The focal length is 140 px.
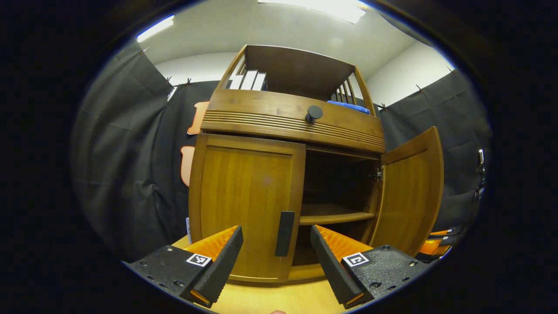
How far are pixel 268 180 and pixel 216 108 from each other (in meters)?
0.252

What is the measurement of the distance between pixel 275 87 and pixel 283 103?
0.616m

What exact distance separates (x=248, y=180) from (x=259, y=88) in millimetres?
381

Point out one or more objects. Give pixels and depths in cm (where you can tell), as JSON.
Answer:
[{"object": "pale wooden tabletop", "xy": [270, 301]}, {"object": "shoe cabinet", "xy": [279, 174], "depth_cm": 33.8}, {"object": "blue cloth", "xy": [349, 106], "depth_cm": 41.6}, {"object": "bare shelf", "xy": [335, 216], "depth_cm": 38.0}, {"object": "round dark knob", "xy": [314, 112], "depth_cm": 31.4}]

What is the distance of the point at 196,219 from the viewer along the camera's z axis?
286mm

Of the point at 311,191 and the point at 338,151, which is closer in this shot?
the point at 338,151

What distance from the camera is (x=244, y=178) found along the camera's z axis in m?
0.321

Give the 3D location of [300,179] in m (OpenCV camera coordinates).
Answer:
(0.056, 0.056, 0.346)

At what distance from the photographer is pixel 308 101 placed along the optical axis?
1.197ft

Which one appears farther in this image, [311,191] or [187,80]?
[187,80]

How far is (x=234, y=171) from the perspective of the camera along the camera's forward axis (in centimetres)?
31.7

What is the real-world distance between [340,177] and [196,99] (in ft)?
3.978

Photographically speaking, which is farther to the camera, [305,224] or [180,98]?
[180,98]

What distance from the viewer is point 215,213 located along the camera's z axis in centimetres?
30.1

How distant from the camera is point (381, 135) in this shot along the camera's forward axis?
1.197 ft

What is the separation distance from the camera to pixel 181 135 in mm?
859

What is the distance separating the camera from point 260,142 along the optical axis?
0.326m

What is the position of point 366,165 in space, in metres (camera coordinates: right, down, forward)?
(0.321, 0.025, 0.430)
